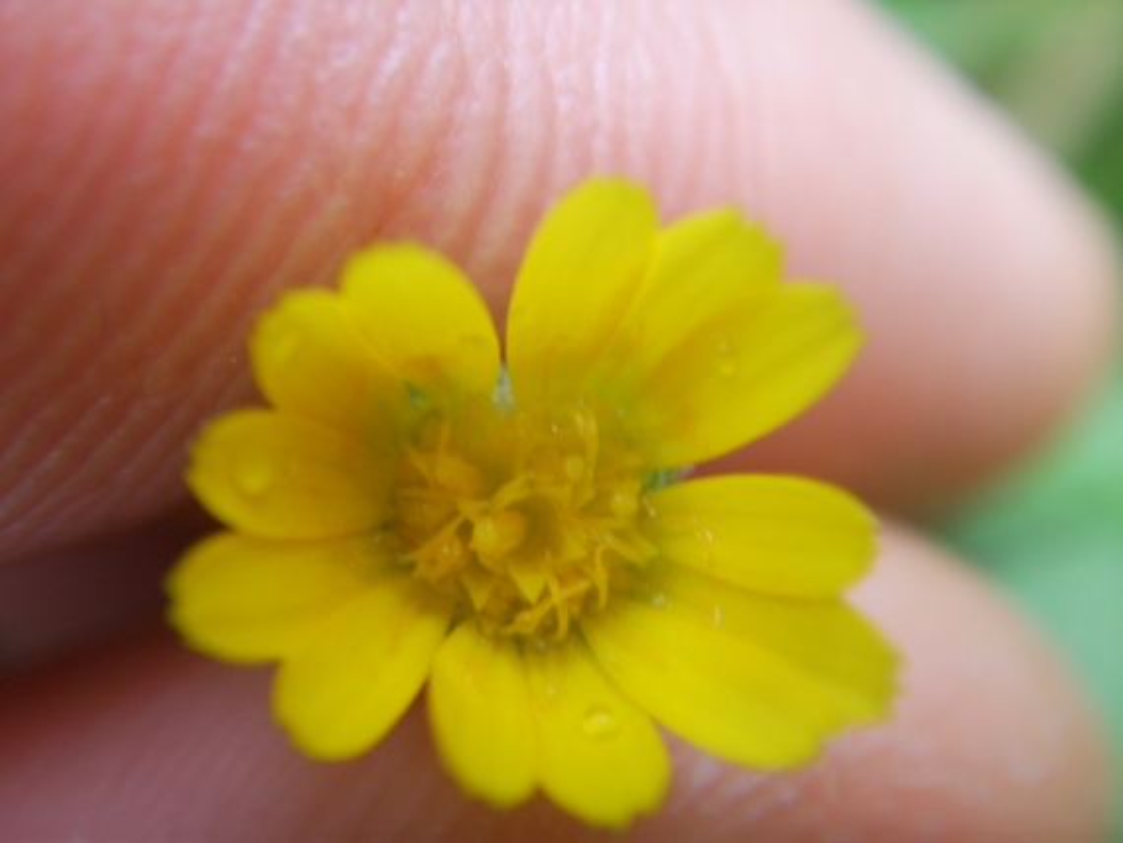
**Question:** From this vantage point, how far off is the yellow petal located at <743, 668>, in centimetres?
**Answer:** 2.9 centimetres

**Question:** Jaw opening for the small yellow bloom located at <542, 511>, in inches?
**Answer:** 0.4 inches

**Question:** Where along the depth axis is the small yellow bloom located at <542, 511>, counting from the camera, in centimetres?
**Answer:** 3.1 centimetres

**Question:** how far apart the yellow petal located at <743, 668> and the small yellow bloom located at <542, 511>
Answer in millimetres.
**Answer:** 5 millimetres

